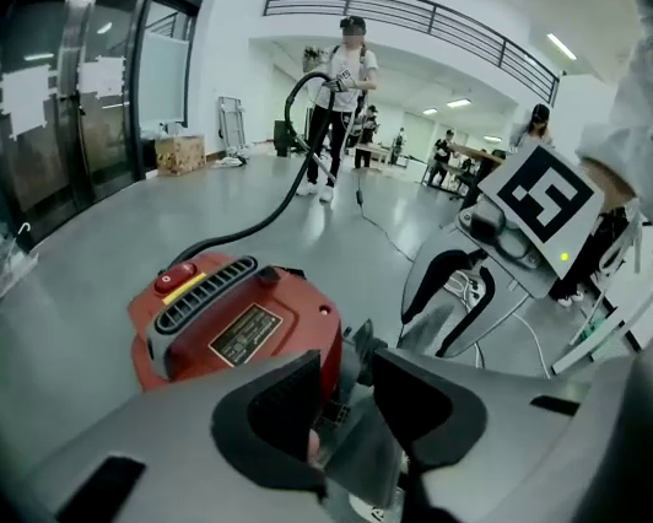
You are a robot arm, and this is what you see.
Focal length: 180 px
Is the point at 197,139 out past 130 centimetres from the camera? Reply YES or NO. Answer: YES
